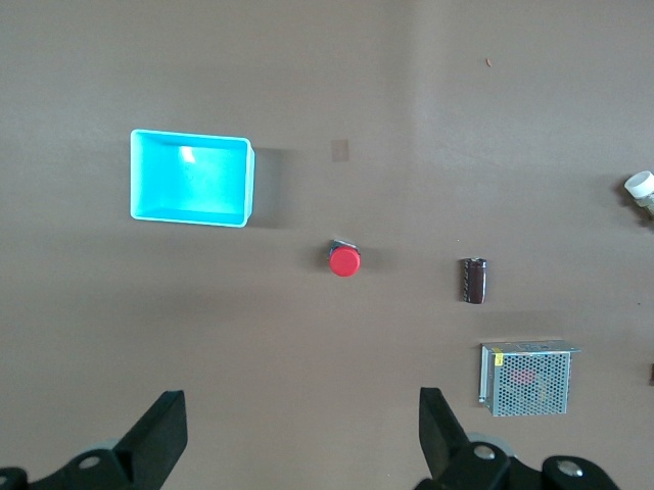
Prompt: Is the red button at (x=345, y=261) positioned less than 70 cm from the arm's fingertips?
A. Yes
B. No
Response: A.

